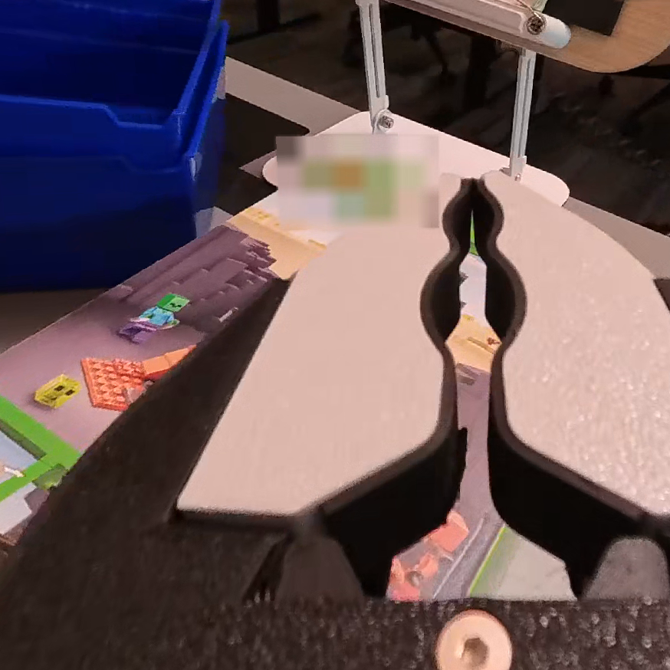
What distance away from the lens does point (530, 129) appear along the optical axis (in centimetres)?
199.5

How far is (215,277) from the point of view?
11.59 inches

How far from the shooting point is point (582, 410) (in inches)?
2.85

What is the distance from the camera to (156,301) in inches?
11.21

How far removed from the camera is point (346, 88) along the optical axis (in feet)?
7.275

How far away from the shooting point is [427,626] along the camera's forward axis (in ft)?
0.185

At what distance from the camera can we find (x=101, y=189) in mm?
364
